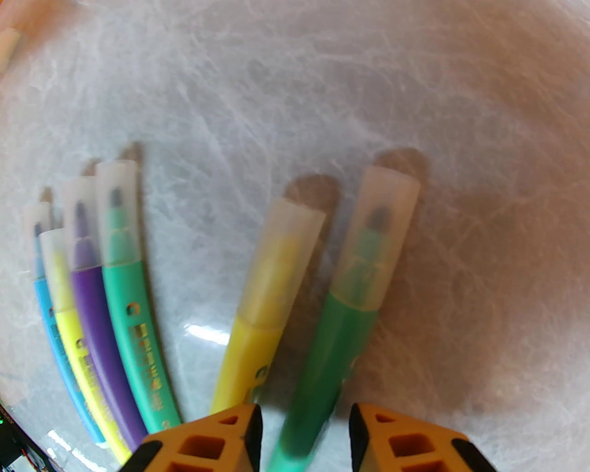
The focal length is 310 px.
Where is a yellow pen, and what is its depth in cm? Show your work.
Pixel: (249, 355)
Edge pixels: (240, 298), (288, 317)
Size in the image = √((288 - 240)² + (317 - 298)²) = 52 px
Actual size ≈ 1.5 cm
Depth = focal length × actual size / size in the image = 310 × 1.5 / 52 = 8.9 cm
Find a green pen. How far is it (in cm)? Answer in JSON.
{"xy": [332, 351], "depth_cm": 8.1}
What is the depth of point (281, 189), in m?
0.089
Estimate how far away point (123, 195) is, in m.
0.094
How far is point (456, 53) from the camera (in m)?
0.071
